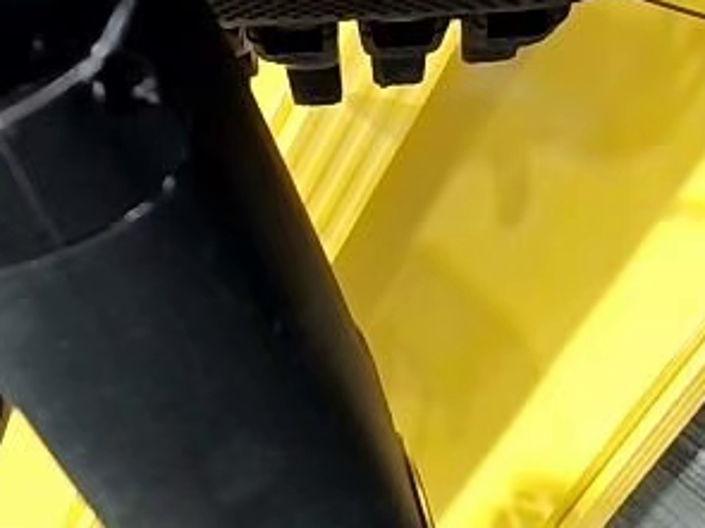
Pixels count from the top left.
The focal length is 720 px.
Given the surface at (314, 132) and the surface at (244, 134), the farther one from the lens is the surface at (314, 132).
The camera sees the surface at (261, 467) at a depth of 3.0 inches.
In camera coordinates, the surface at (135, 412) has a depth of 2.7 inches.
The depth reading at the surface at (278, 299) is 2.8 inches.
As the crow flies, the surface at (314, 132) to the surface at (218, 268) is 8.7 inches.
